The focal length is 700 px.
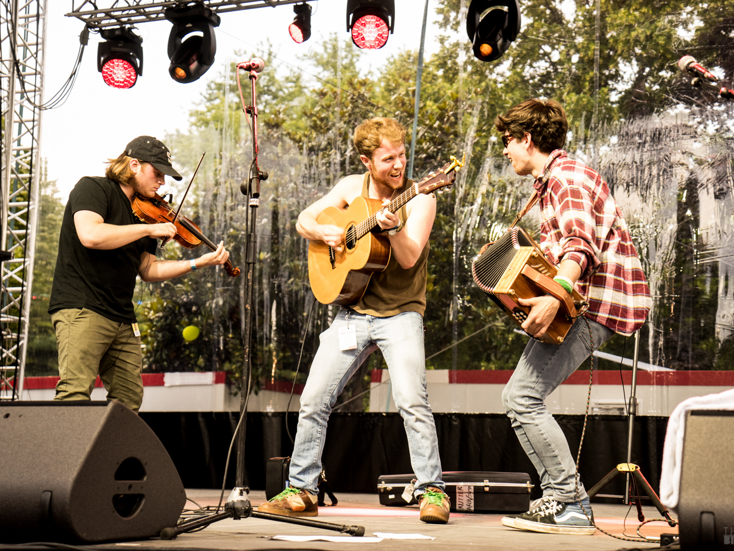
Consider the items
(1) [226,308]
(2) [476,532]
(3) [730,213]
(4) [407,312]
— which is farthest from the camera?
(1) [226,308]

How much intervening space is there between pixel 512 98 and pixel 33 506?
5.89 meters

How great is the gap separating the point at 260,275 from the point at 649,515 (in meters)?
4.07

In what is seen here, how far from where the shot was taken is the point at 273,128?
7.28 m

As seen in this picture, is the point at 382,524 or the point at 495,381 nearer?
the point at 382,524

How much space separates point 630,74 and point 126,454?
5811mm

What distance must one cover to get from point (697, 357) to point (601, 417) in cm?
115

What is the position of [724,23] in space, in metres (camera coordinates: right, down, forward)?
(3.17, -2.23, 6.18)

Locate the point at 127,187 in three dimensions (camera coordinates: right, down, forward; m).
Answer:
(-1.24, -0.46, 3.60)

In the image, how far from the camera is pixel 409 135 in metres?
7.12

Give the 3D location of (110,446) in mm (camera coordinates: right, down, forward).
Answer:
(-765, 511, 2079)

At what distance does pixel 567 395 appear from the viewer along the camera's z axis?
6.06 metres

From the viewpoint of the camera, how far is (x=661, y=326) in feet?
19.5

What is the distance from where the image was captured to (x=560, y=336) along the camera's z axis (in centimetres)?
282

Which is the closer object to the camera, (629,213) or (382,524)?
(382,524)

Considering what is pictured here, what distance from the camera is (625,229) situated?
9.85 feet

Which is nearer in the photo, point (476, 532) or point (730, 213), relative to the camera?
point (476, 532)

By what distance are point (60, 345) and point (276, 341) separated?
3.55 metres

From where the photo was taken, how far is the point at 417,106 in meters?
7.19

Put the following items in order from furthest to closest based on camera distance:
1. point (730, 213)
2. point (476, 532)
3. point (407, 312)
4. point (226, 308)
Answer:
point (226, 308)
point (730, 213)
point (407, 312)
point (476, 532)

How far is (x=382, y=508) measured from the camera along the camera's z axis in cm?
454

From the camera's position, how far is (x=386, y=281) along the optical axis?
135 inches

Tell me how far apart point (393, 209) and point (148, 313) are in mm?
4678
